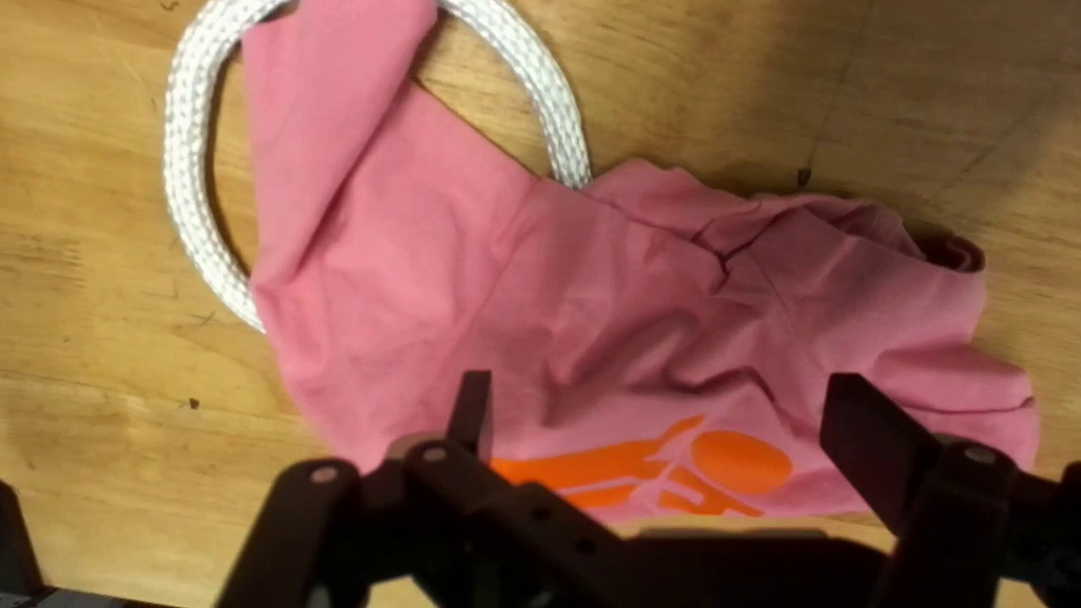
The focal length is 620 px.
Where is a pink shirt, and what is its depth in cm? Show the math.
Position in the image: (540, 288)
Edges: (257, 208), (994, 357)
Apparent size = sqrt((994 - 257)^2 + (357 - 208)^2) = 752 px
Physical size ≈ 27.2 cm
Distance from the camera = focal length * physical size / apparent size = 620 * 27.2 / 752 = 22.4 cm
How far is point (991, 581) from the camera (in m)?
0.08
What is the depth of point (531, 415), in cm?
22.1
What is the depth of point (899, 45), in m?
0.19
